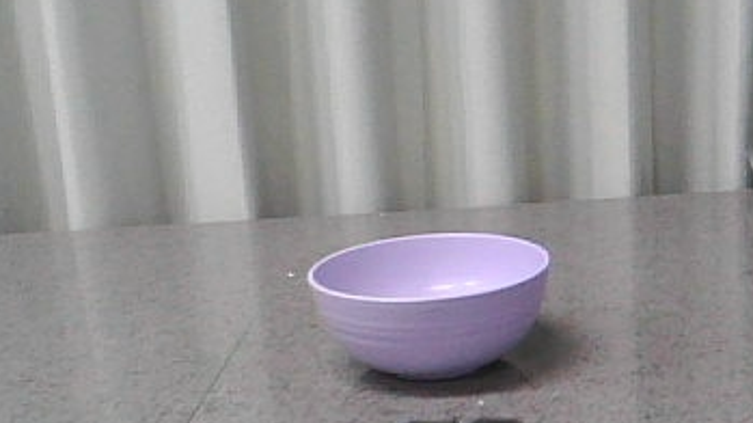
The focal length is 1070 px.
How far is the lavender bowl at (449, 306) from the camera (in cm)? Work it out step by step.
Physical size ≈ 11.6 cm
Edges: (318, 306), (540, 306)
Apparent size = 540 − 318 = 222 px
Depth = focal length × physical size / apparent size = 1070 × 11.6 / 222 = 55.9 cm
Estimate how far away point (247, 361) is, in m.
0.62
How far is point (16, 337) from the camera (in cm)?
69.8
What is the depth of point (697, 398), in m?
0.54
